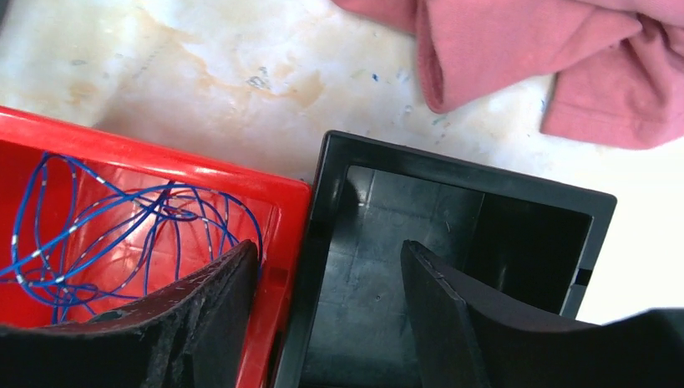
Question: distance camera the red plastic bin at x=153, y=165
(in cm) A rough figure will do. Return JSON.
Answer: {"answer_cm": 11}

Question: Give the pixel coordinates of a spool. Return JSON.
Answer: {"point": null}

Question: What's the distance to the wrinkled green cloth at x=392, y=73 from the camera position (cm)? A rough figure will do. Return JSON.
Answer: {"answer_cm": null}

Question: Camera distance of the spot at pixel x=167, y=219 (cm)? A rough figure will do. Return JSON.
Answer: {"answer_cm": 19}

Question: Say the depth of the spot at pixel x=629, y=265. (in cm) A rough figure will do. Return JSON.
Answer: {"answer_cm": 25}

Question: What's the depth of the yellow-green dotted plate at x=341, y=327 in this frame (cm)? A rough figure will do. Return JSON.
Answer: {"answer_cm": null}

